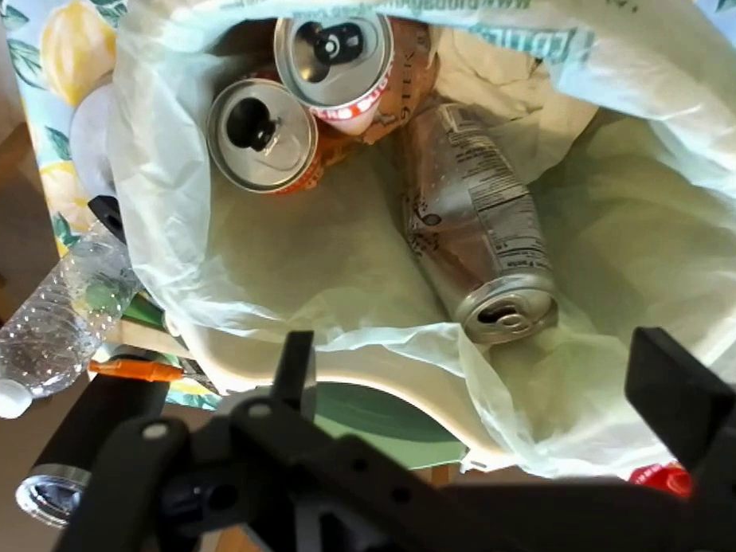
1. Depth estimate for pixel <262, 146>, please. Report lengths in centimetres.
Roughly 28.4 centimetres.
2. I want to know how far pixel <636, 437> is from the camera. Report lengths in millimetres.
Estimated at 256 millimetres.
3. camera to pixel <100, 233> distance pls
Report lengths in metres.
Roughly 0.498 metres.
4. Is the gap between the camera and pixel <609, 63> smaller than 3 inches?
No.
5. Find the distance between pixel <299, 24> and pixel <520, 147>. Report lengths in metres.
Roughly 0.204 metres in a straight line.
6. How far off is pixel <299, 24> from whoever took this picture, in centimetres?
Around 23.7 centimetres.
